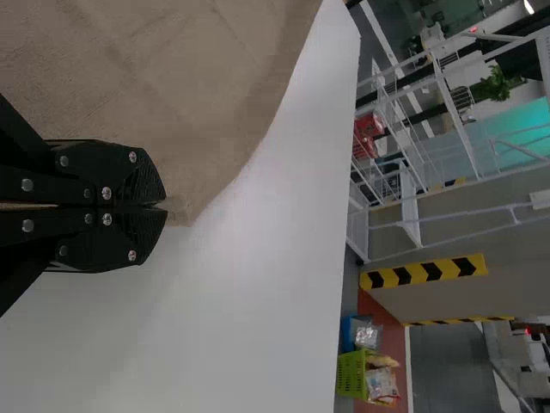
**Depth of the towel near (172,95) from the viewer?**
about 0.36 m

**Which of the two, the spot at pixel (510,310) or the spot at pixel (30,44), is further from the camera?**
the spot at pixel (510,310)

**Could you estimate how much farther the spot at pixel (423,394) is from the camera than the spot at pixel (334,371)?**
about 2.36 m

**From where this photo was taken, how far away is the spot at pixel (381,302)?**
about 2.53 m

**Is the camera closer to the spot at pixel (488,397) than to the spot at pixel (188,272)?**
no

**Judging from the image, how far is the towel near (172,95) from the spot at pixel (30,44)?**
about 0.13 m

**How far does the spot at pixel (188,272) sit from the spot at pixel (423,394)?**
about 3.19 m

